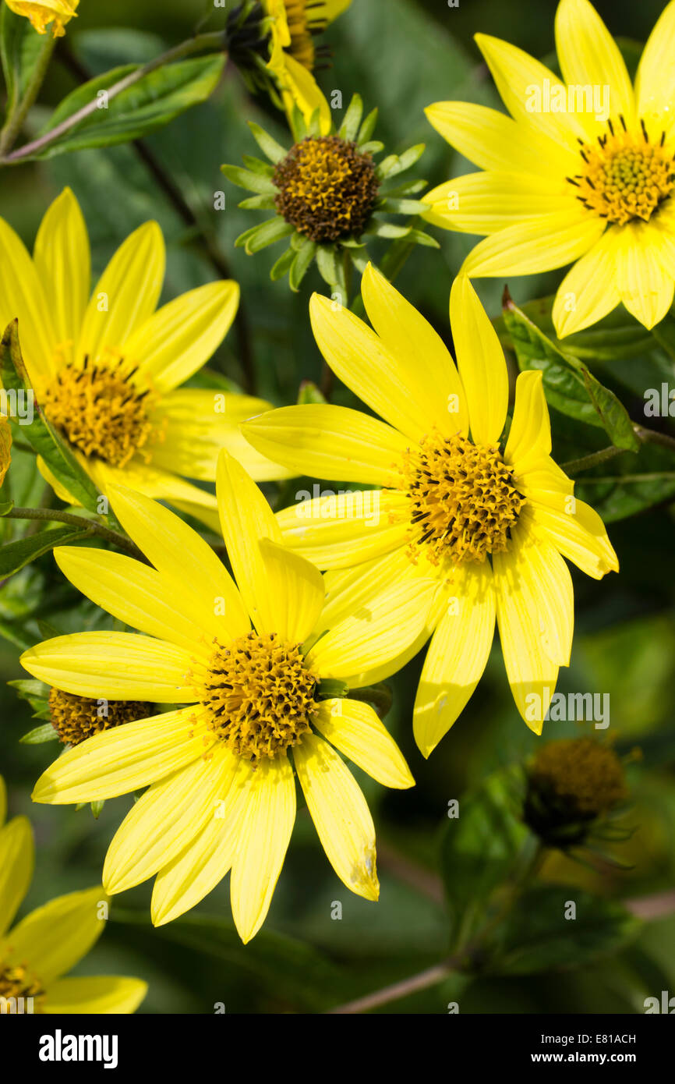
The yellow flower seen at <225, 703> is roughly six centimetres across.
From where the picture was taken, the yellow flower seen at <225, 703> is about twenty-one centimetres away.
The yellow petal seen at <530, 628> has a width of one centimetre.
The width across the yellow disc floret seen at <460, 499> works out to two centimetres.
